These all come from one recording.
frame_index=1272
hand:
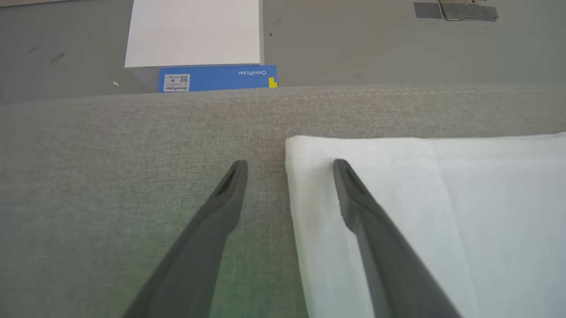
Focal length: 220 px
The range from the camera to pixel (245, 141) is 12.4 cm.
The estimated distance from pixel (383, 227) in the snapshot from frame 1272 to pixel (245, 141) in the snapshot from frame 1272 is 8.3 cm.
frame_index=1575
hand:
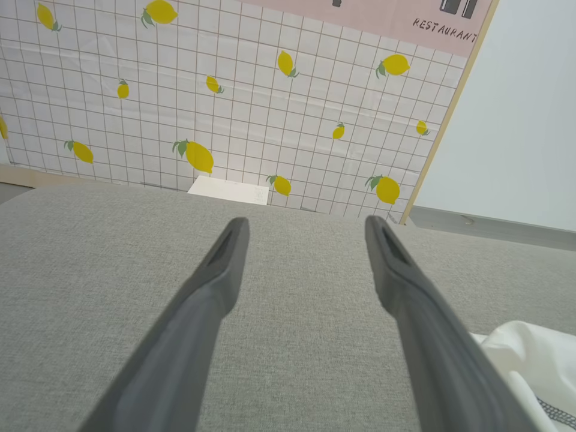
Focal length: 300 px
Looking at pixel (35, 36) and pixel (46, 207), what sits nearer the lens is pixel (46, 207).
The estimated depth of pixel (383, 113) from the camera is 80.3 cm.
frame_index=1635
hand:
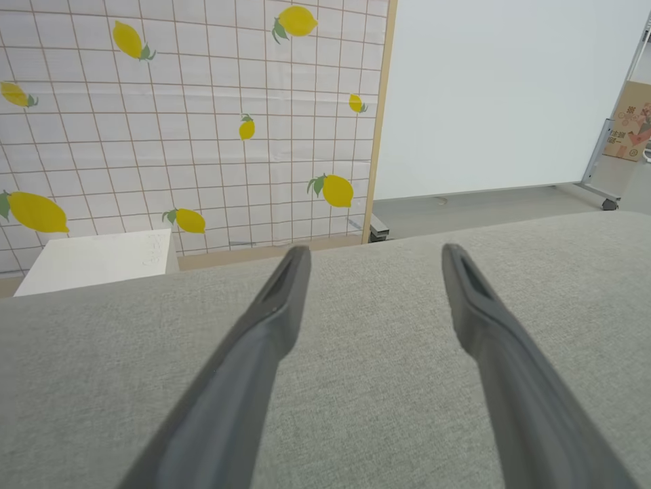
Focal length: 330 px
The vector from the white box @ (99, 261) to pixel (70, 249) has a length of 7.8 cm.
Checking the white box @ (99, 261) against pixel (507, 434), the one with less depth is pixel (507, 434).
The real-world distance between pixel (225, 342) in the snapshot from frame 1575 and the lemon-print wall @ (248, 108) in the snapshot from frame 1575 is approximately 70.0 cm.
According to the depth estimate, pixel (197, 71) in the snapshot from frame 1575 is 74.8 cm from the camera.
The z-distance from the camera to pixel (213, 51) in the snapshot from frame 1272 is 35.1 cm.
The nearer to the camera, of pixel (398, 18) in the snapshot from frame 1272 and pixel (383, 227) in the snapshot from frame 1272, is pixel (383, 227) in the snapshot from frame 1272.
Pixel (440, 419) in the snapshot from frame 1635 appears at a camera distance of 17.1 cm.
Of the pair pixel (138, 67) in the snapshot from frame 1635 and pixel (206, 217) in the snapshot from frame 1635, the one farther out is pixel (206, 217) in the snapshot from frame 1635.
